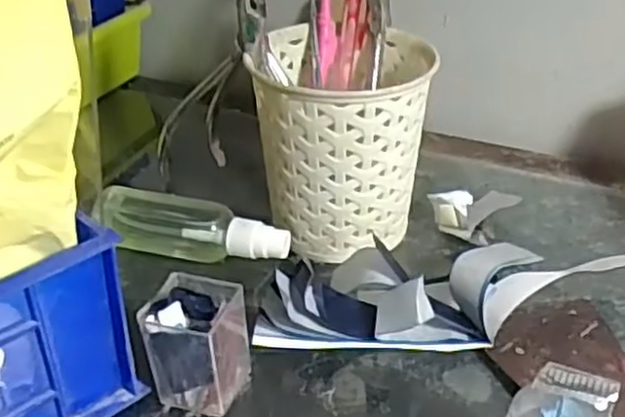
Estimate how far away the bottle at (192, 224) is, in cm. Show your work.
Opposite edges: (93, 213), (290, 247)
Real size ≈ 11.5 cm
Size in the image = sqrt((290 - 93)^2 + (247 - 213)^2) = 200 px
Focal length ≈ 720 px
Distance from the camera = focal length * real size / size in the image = 720 * 11.5 / 200 = 41.4 cm
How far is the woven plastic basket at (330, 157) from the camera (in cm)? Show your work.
Opposite edges: (303, 23), (303, 256)
Real size ≈ 13.4 cm
Size in the image = 256 - 23 = 233 px
Distance from the camera = focal length * real size / size in the image = 720 * 13.4 / 233 = 41.4 cm
